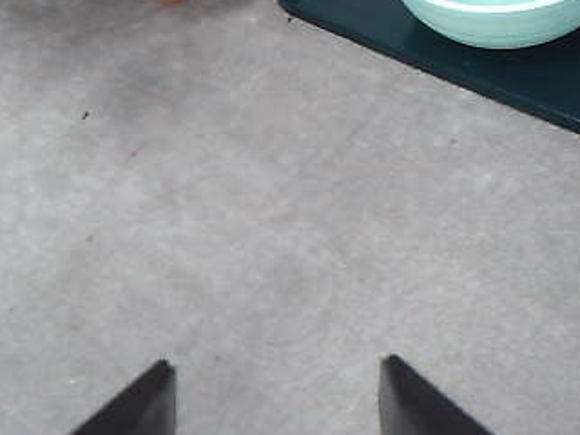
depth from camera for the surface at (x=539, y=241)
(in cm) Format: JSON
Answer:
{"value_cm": 34.0}
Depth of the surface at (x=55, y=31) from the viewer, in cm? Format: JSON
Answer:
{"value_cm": 47.7}
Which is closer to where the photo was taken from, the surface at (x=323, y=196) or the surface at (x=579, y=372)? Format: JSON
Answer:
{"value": "surface at (x=579, y=372)"}
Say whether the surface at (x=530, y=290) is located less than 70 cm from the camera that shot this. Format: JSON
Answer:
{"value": true}
